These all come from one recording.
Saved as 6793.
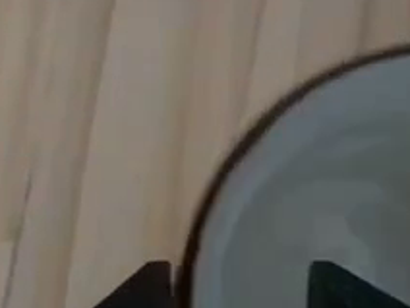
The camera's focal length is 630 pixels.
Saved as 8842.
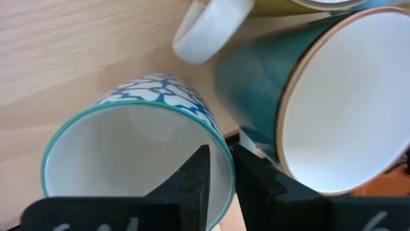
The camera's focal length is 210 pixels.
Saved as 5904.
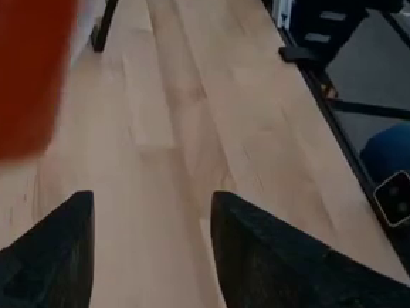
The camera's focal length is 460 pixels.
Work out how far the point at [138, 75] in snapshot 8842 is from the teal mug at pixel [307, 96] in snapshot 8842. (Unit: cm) I'd say 13.9 cm.
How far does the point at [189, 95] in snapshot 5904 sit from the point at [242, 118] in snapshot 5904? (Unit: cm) Close to 6.3 cm.
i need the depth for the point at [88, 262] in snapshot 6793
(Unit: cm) 22.7 cm.
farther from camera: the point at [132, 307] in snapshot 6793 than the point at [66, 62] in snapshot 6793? no
